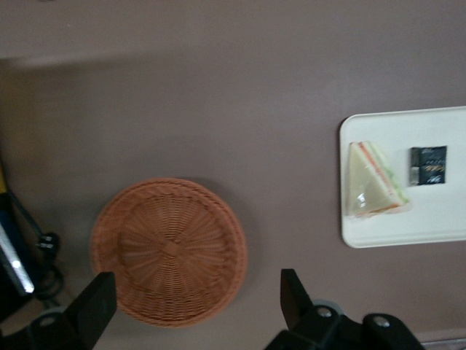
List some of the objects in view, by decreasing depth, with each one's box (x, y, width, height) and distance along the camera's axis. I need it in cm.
- round wicker basket: [91, 178, 156, 149]; 57.6 cm
- white tray: [340, 106, 126, 142]; 56.8 cm
- wrapped sandwich: [347, 141, 62, 75]; 56.0 cm
- small black packet: [410, 146, 37, 39]; 52.6 cm

